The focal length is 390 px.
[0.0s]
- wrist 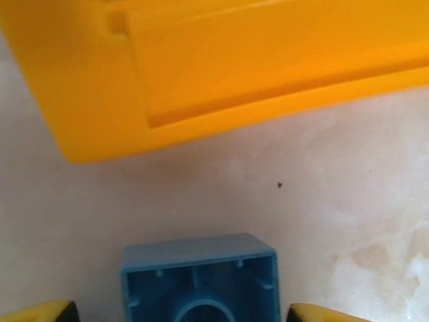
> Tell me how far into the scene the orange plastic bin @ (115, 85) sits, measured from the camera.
54mm
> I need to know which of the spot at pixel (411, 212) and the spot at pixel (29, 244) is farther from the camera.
the spot at pixel (411, 212)
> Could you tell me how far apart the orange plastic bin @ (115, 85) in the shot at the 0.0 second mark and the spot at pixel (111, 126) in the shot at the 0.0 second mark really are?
8mm
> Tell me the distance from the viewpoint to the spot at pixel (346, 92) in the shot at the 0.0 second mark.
71mm
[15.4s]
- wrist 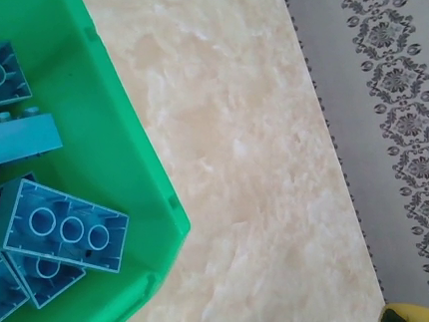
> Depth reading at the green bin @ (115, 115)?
184mm
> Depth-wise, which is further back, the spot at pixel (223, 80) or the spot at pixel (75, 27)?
the spot at pixel (223, 80)
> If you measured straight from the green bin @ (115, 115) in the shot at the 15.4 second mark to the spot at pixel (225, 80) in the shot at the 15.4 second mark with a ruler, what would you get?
210mm
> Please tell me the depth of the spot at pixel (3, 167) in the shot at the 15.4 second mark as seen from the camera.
206mm
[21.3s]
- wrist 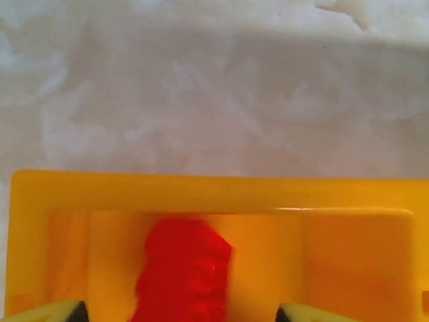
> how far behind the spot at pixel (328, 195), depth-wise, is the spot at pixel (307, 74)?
88mm
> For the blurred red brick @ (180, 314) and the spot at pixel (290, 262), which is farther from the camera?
the spot at pixel (290, 262)
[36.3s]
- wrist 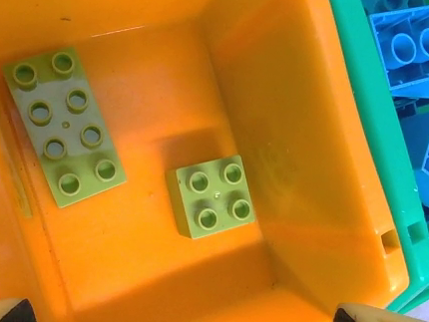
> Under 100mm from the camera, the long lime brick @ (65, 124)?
nope
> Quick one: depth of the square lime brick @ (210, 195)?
172mm
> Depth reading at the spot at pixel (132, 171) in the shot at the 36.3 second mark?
180mm
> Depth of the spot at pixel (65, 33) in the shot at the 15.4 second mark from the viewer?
179mm
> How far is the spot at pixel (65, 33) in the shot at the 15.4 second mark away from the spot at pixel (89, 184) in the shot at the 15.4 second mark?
83mm
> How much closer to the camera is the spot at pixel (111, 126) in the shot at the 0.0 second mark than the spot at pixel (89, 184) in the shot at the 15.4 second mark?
160mm
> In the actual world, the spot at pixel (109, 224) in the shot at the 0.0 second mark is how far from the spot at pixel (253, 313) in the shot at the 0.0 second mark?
40mm
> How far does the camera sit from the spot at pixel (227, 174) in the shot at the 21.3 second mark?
187mm
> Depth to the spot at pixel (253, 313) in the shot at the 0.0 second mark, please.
85mm
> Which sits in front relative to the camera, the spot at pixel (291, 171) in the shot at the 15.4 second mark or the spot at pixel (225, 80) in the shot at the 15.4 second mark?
the spot at pixel (225, 80) in the shot at the 15.4 second mark
